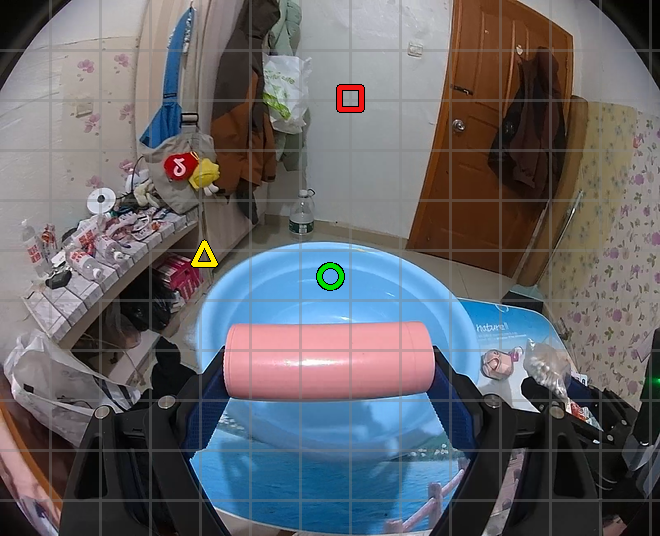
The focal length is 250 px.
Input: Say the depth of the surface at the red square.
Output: 118.6 cm.
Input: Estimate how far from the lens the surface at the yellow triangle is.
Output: 108.3 cm.
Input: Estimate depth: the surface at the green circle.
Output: 32.2 cm.
